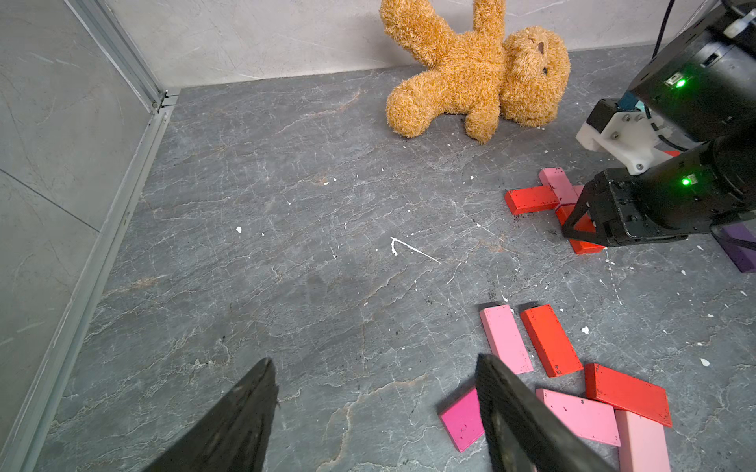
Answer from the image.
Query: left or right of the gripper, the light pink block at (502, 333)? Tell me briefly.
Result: It's right for the light pink block at (502, 333).
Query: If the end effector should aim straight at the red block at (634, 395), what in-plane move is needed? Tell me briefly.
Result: Adjust 23.6 centimetres to the right and 15.1 centimetres down.
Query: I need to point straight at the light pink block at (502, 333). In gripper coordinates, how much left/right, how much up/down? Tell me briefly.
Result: Move 12.7 centimetres to the right and 12.3 centimetres down.
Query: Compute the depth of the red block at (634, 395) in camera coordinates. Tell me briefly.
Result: It's roughly 24.1 centimetres from the lens.
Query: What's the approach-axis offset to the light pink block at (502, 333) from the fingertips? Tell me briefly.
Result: 12.9 centimetres or so.
